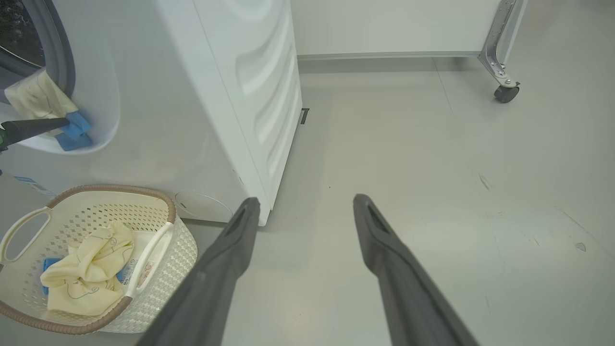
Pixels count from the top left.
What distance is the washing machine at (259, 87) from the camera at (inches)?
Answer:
15.6 inches
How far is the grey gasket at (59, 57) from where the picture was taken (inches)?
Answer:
10.0 inches
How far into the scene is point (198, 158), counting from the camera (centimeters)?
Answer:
33.6 centimeters
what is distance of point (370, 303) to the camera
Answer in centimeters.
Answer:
39.9 centimeters
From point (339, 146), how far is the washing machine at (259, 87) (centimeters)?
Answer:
31.1 centimeters
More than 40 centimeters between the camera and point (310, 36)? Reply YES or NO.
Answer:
YES
